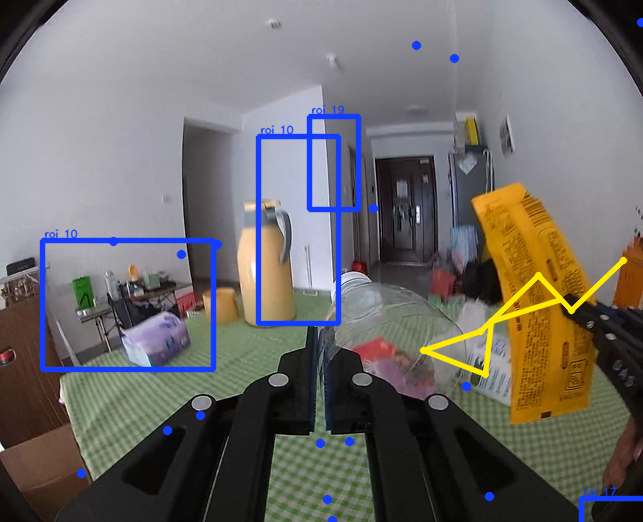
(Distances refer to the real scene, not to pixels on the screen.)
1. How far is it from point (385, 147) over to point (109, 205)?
About 4.71 meters
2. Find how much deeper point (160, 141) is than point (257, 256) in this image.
About 1.52 meters
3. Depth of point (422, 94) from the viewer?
About 2.49 meters
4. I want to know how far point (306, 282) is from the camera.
About 3.19 meters
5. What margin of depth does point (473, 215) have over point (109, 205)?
About 0.88 meters
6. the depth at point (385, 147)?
About 4.44 meters
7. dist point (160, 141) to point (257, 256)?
About 2.62 meters
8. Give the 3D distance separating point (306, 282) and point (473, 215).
About 2.30 meters
